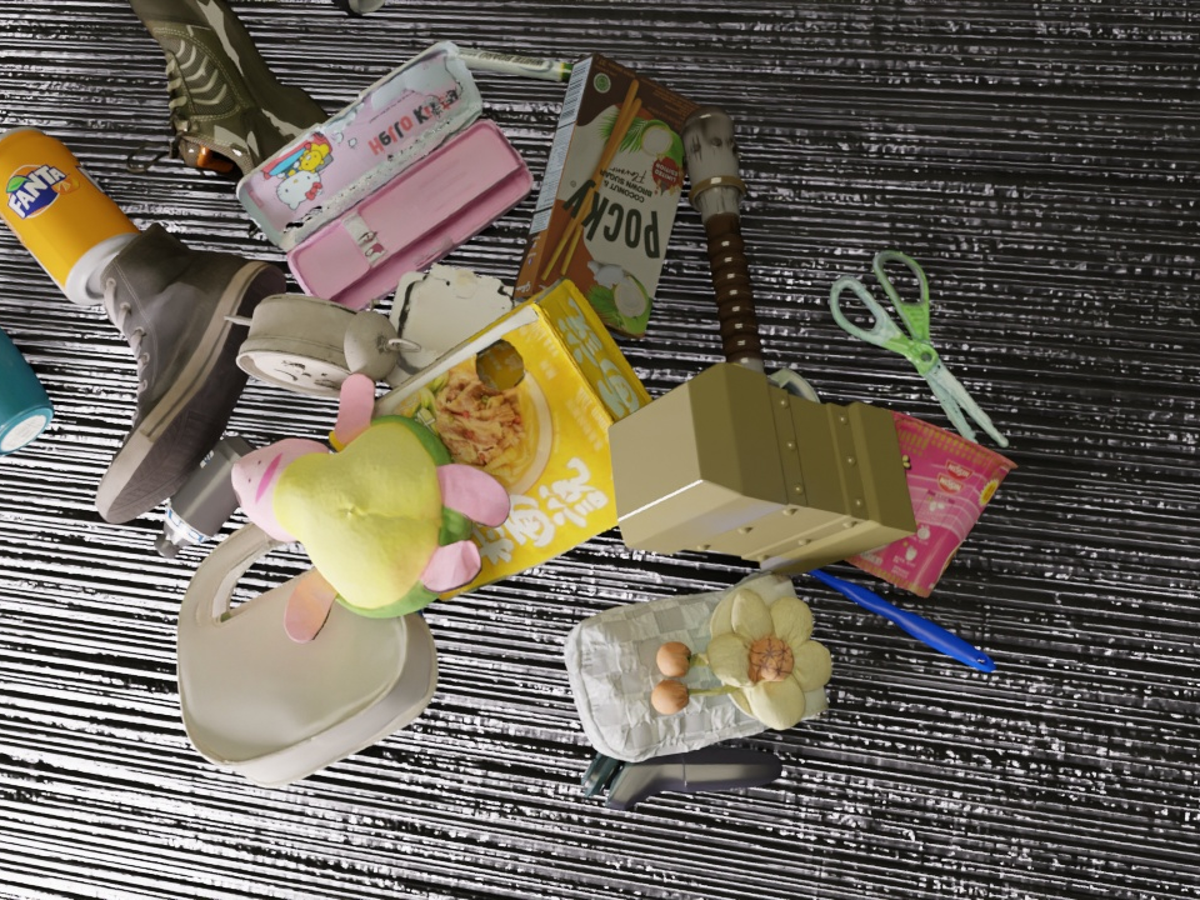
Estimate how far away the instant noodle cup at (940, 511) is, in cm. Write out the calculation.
Edges: (960, 435), (897, 587)
True size ≈ 11.5 cm
Size in the image = √((960 − 897)² + (587 − 435)²) = 165 px
Focal length ≈ 1150 px
Depth = focal length × true size ÷ size in the image = 1150 × 11.5 ÷ 165 = 80.2 cm
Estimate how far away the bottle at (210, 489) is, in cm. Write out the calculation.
Edges: (252, 446), (160, 555)
True size ≈ 11.3 cm
Size in the image = √((252 − 160)² + (555 − 446)²) = 143 px
Depth = focal length × true size ÷ size in the image = 1150 × 11.3 ÷ 143 = 90.9 cm
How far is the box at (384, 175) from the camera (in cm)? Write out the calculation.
Edges: (256, 223), (498, 59)
True size ≈ 22.8 cm
Size in the image = √((498 − 256)² + (223 − 59)²) = 292 px
Depth = focal length × true size ÷ size in the image = 1150 × 22.8 ÷ 292 = 89.8 cm
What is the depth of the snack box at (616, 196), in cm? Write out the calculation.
Edges: (662, 85), (602, 319)
True size ≈ 18.2 cm
Size in the image = √((662 − 602)² + (319 − 85)²) = 242 px
Depth = focal length × true size ÷ size in the image = 1150 × 18.2 ÷ 242 = 86.5 cm
